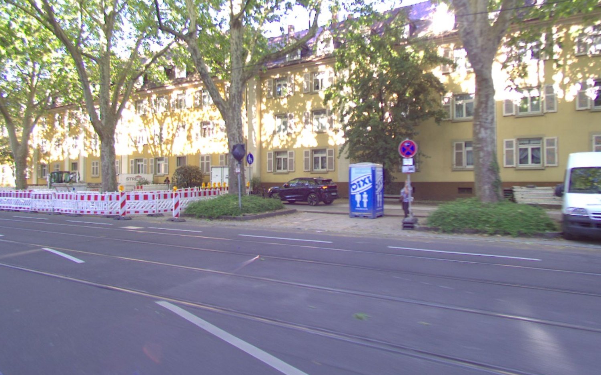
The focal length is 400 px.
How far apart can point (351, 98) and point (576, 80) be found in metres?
12.1

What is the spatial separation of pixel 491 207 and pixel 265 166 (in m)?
21.8

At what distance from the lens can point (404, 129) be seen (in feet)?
85.7

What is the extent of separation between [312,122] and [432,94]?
8.96 meters

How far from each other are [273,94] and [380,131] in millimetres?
12262

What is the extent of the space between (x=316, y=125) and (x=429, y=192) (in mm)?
9712

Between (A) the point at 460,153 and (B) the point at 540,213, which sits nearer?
(B) the point at 540,213

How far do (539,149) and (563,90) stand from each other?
3304 millimetres

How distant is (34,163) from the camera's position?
165ft

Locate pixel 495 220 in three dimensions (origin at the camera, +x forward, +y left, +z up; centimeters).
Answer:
(1146, -558, -91)

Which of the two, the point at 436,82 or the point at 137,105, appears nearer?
the point at 436,82

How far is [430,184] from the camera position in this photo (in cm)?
2524

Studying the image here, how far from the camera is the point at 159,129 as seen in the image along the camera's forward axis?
3806cm

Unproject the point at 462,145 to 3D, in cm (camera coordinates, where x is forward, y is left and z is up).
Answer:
(2420, -989, 247)

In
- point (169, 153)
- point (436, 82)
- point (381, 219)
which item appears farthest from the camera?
point (169, 153)

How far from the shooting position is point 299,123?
1196 inches

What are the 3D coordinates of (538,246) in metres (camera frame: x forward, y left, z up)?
(9.61, -5.71, -1.36)

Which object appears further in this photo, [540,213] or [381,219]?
[381,219]

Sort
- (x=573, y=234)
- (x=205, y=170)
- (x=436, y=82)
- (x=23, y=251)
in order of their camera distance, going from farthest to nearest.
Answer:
1. (x=205, y=170)
2. (x=436, y=82)
3. (x=573, y=234)
4. (x=23, y=251)

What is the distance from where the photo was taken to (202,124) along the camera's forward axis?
116 feet

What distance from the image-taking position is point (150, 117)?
3875 cm

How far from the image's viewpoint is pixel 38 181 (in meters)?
50.0

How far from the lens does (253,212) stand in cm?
1699
